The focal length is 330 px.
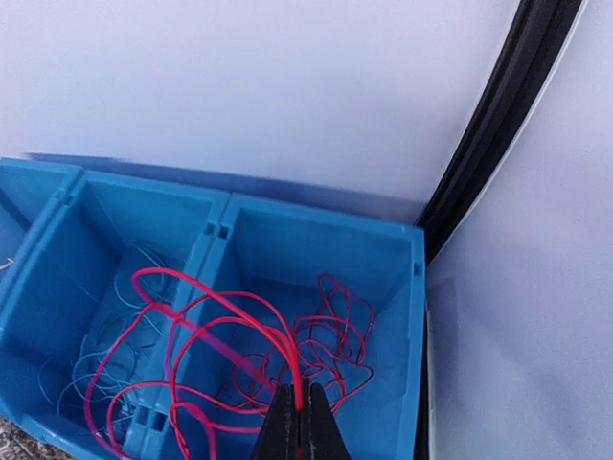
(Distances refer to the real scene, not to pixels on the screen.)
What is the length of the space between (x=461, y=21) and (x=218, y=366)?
12.77 inches

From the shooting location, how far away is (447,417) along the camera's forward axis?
0.266m

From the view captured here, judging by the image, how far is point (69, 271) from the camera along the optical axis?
249 millimetres

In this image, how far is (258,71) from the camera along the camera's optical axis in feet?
0.751

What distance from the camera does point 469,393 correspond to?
9.54 inches

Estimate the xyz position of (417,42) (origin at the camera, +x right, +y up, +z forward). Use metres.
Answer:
(0.085, 0.134, 0.197)

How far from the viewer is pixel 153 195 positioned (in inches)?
10.00

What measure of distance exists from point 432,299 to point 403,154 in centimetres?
18.1

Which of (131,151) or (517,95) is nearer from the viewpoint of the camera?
(517,95)

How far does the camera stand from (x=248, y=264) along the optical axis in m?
0.303

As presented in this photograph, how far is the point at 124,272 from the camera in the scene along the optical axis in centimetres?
32.1

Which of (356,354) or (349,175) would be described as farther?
(349,175)

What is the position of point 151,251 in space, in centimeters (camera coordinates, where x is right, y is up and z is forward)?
(-15.7, -2.2, 33.1)

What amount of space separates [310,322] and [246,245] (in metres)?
0.097

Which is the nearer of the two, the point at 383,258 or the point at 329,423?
the point at 329,423

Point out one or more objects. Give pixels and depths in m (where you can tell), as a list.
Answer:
- red cable (213, 324)
- black post (498, 125): 0.214 m

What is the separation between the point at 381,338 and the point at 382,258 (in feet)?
0.225

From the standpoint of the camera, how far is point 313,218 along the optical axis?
0.792ft
